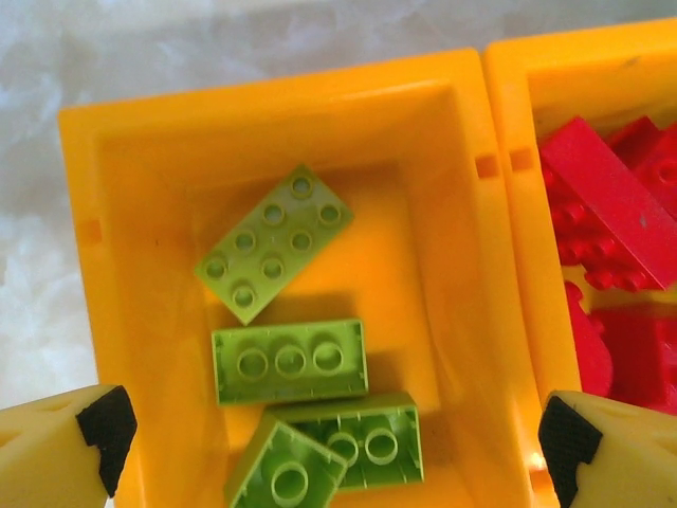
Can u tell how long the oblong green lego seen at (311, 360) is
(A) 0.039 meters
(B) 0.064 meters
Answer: (B)
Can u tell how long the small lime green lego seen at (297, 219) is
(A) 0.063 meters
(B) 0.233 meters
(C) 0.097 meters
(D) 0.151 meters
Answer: (A)
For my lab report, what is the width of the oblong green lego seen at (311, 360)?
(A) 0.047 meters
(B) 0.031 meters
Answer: (B)
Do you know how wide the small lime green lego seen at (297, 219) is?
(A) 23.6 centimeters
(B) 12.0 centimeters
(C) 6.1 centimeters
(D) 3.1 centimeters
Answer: (D)
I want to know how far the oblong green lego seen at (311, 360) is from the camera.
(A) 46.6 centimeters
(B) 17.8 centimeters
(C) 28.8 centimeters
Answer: (B)
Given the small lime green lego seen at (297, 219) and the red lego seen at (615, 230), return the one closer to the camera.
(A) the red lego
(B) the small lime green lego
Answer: (A)
